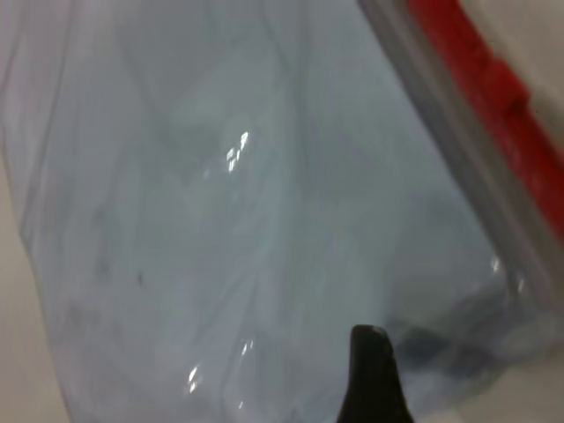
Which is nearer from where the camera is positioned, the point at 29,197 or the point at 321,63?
the point at 321,63

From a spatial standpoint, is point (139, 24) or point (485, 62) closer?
point (485, 62)

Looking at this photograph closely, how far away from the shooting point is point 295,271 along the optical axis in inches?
7.37

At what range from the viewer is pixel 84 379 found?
261mm

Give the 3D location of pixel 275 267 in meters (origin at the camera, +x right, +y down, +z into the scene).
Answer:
(-0.001, 0.018, 0.192)

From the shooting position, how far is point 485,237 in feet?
0.491

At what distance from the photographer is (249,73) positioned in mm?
200

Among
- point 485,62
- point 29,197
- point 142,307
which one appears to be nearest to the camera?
point 485,62

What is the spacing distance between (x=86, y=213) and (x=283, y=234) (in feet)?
0.389

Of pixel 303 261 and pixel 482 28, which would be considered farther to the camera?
pixel 303 261

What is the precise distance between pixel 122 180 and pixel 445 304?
0.509 ft

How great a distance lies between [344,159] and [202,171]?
0.065 metres

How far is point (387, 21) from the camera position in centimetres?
16.7

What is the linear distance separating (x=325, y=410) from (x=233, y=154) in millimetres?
97

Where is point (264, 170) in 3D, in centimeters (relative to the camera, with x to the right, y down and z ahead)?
(-0.5, -1.7, 19.5)

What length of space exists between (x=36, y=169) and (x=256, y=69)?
155mm

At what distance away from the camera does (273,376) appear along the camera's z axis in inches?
7.54

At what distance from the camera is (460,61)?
0.153 meters

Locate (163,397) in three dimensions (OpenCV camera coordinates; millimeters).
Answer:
(-48, 77, 228)

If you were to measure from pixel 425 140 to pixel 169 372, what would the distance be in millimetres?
142

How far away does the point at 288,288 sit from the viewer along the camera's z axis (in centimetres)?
18.9

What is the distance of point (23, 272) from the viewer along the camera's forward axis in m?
0.297

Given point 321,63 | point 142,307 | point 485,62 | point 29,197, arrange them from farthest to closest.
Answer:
point 29,197, point 142,307, point 321,63, point 485,62
